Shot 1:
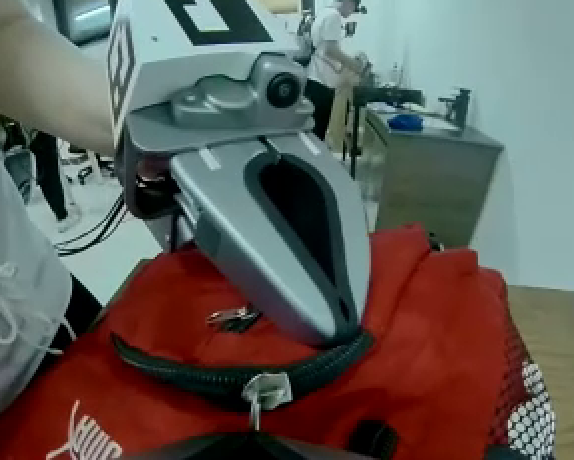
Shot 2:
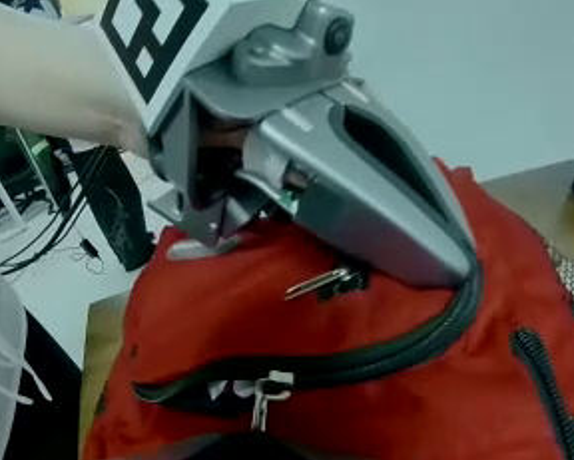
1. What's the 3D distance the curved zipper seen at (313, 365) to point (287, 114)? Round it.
0.10 m
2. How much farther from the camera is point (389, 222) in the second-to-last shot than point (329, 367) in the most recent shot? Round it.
1.28 m
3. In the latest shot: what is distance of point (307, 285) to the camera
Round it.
0.15 m
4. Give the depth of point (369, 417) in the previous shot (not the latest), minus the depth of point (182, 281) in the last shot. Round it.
-0.07 m
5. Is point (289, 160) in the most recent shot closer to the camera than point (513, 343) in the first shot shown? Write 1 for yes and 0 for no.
1
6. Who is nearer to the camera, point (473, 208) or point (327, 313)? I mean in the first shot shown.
point (327, 313)
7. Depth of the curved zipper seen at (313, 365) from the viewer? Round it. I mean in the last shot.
0.11 m
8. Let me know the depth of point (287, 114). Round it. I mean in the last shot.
0.11 m
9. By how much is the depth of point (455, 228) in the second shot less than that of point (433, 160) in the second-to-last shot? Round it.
1.09 m
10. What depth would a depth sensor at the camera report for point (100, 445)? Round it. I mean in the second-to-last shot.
0.11 m
